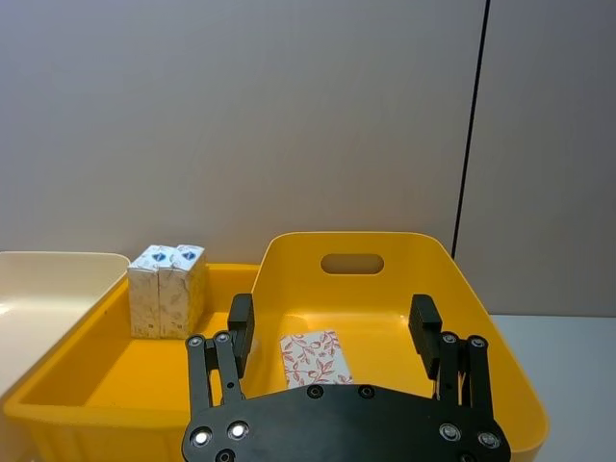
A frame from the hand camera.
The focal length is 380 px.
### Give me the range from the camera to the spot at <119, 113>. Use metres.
I'd estimate 0.44 m.

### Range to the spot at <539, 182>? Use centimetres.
The camera is 44 cm from the spot at <539, 182>.

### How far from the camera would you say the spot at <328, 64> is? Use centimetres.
Depth: 40 cm.

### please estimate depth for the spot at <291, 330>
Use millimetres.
Close to 478 mm.

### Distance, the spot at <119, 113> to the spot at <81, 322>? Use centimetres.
It's about 24 cm.

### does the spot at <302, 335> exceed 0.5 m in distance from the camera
No

